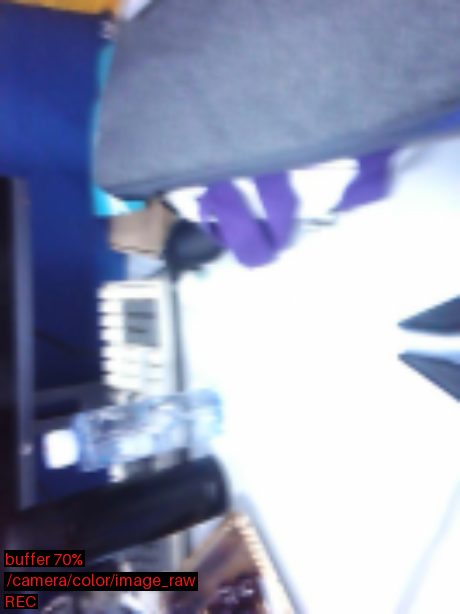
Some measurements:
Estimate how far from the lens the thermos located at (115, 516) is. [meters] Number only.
0.412
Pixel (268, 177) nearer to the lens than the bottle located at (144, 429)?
Yes.
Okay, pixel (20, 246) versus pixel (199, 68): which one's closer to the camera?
pixel (199, 68)
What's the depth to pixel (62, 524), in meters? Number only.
0.395
